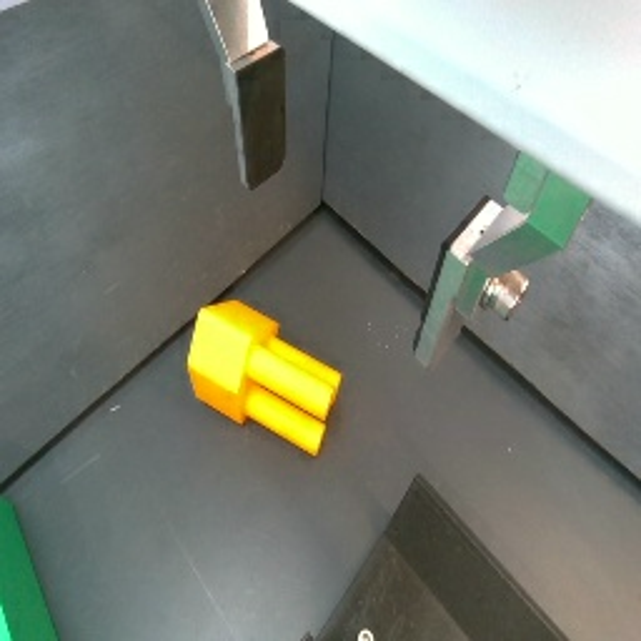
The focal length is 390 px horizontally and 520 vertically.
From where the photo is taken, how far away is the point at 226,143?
0.350 meters

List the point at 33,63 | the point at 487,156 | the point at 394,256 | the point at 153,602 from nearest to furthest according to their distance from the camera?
the point at 153,602, the point at 33,63, the point at 487,156, the point at 394,256

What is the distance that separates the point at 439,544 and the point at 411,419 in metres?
0.080

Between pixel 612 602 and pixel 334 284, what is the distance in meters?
0.264

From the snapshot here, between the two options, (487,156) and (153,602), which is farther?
(487,156)

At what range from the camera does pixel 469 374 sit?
0.325 meters

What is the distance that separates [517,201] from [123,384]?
309 millimetres

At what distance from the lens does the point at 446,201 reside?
34.4 centimetres

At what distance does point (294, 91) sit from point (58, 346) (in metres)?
0.269

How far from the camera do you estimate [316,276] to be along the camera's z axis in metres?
0.374

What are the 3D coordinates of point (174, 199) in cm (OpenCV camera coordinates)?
(-11.7, -7.8, 32.9)

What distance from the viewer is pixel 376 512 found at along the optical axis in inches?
10.86

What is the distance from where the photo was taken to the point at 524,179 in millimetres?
99

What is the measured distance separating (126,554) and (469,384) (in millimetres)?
273

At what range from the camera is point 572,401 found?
0.967 ft

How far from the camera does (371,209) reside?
38.0cm

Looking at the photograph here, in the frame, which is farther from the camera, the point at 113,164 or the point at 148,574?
the point at 113,164

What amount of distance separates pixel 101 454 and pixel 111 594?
7.8 centimetres

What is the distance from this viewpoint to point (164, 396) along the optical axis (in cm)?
31.7

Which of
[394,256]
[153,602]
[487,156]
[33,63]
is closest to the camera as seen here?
[153,602]

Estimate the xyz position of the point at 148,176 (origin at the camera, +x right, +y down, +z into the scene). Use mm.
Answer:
(-134, -90, 319)

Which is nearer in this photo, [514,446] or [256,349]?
[256,349]

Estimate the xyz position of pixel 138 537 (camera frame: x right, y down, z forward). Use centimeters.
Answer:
(-12.0, 11.1, 26.8)
